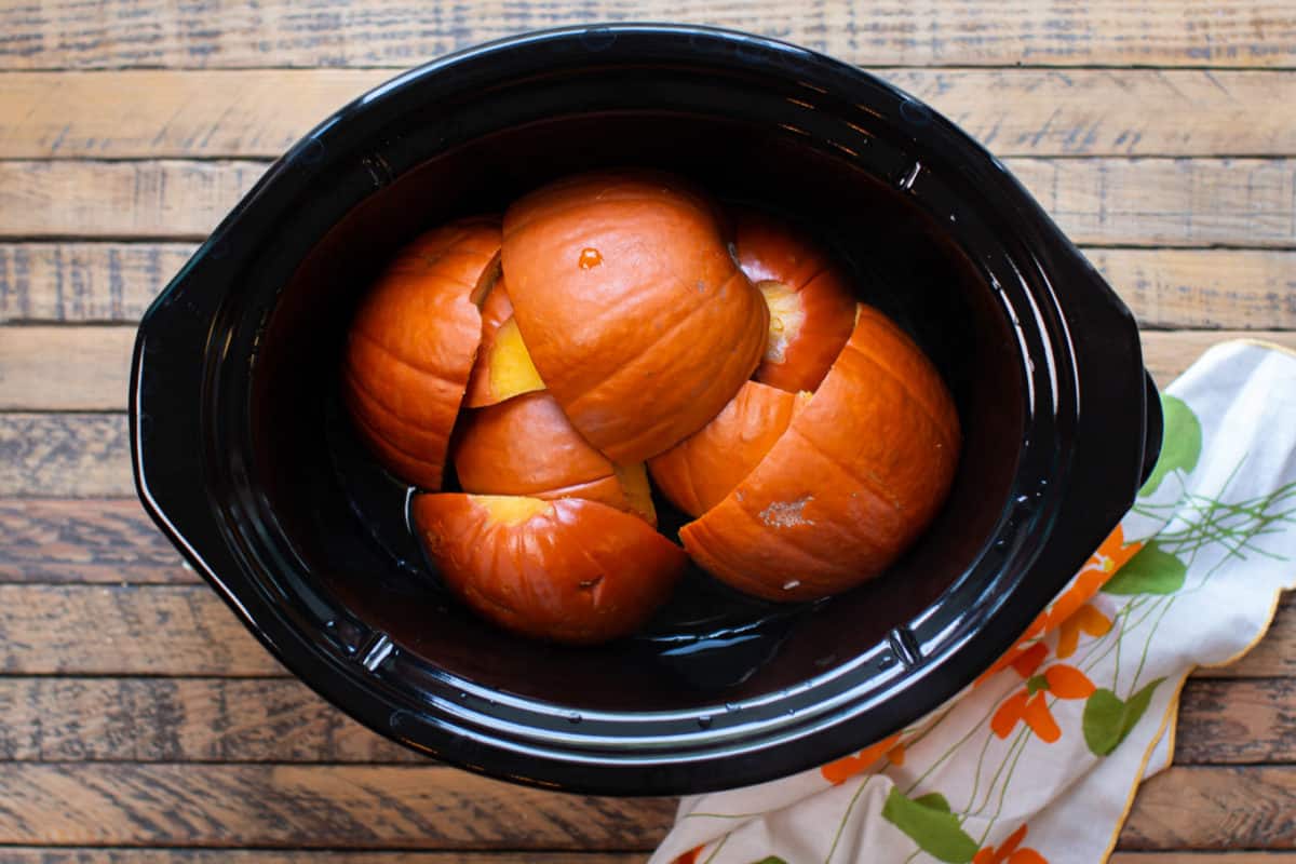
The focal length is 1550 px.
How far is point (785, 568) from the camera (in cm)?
61.1
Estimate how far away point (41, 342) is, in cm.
70.9
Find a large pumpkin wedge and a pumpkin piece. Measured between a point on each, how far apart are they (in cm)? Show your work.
Large pumpkin wedge: pixel (631, 307), depth: about 57.9 cm
Pumpkin piece: pixel (838, 476), depth: about 59.0 cm
Offset in the image plane: about 10.1 cm
Depth offset = 59.0 - 57.9 = 1.1 cm
Total distance = sqrt(offset in the image plane^2 + depth offset^2) = sqrt(10.1^2 + 1.1^2) = 10.2 cm
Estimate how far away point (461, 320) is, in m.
0.59
